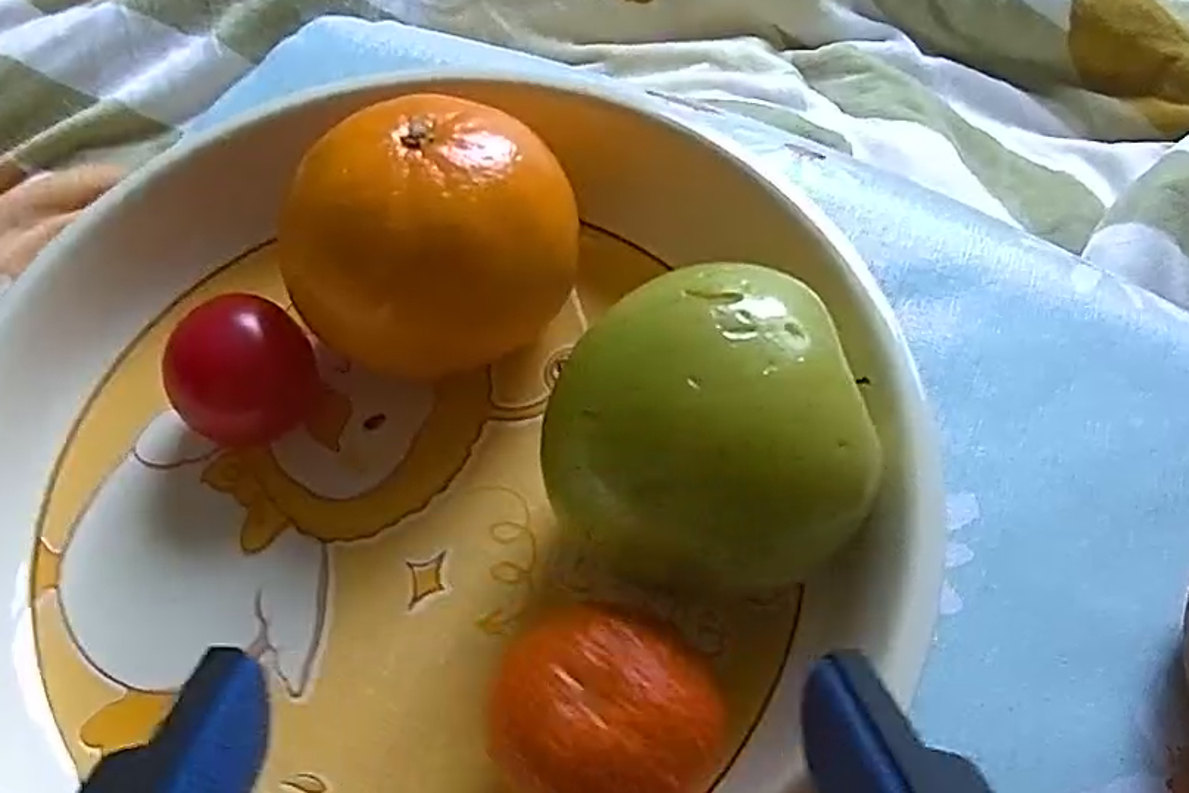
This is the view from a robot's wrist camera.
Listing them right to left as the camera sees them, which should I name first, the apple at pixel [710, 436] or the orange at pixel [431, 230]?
the apple
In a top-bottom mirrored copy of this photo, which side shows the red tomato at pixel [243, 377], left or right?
left
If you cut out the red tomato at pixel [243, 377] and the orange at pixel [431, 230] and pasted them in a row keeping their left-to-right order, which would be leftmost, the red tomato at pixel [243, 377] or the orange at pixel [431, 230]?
the red tomato
